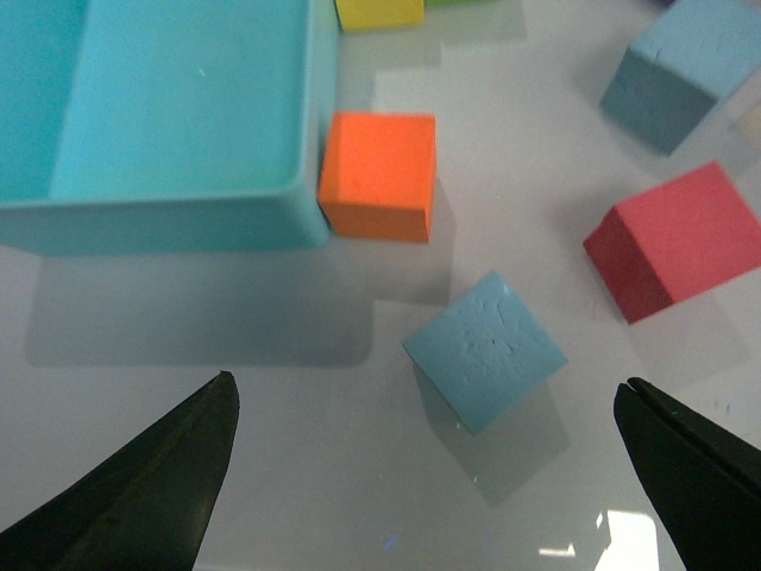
Q1. Distance and direction, both horizontal and vertical, from the gripper's aim to the mid-table blue block at (684, 66)? A rough figure will do.
A1. Shift 16 centimetres right and 5 centimetres up.

Q2. Depth estimate for the mid-table blue block at (684, 66), please. A rough figure will do.
A2. The depth is 26 centimetres.

